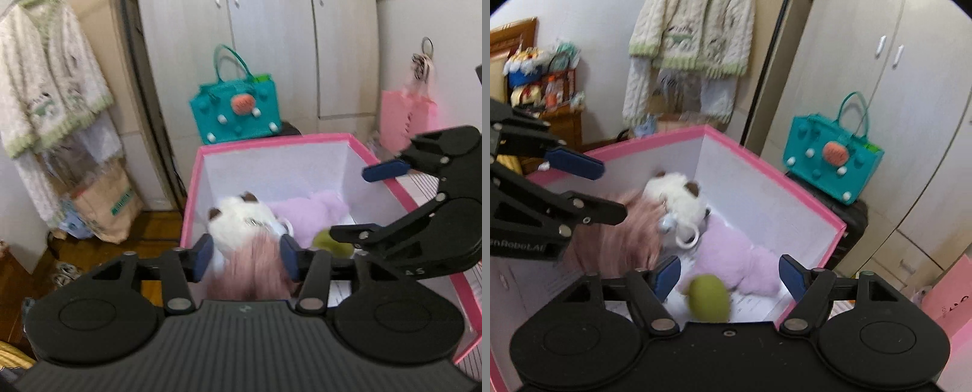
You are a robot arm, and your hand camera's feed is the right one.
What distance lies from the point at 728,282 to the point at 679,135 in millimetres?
173

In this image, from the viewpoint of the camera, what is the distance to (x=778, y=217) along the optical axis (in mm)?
241

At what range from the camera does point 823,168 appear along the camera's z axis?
683 millimetres

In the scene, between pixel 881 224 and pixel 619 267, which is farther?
pixel 881 224

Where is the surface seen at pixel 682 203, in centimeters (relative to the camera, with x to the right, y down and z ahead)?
(-4.6, -0.6, 22.4)

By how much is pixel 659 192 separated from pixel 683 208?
0.031 m

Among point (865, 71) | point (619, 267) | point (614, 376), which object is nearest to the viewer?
point (614, 376)

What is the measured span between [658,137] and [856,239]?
71.4 centimetres

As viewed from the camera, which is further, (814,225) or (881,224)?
(881,224)

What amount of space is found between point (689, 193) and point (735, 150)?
75 mm

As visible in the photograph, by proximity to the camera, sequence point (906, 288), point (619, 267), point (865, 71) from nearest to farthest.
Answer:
1. point (619, 267)
2. point (865, 71)
3. point (906, 288)

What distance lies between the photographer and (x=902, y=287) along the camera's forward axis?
76.9 cm

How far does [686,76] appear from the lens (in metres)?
1.194

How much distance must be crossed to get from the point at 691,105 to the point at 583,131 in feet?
2.554

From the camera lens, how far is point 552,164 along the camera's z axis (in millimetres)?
134

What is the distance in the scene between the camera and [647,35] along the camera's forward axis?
0.626 meters

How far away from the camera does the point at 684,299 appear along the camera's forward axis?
212 millimetres

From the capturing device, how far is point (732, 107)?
3.799 feet

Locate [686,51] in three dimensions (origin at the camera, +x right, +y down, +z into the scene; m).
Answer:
(-0.171, -0.649, 0.751)

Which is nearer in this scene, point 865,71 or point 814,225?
point 814,225

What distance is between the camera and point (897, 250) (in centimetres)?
75.6

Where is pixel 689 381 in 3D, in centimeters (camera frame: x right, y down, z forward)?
(-0.8, 3.5, 3.5)

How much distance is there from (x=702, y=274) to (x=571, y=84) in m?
1.302
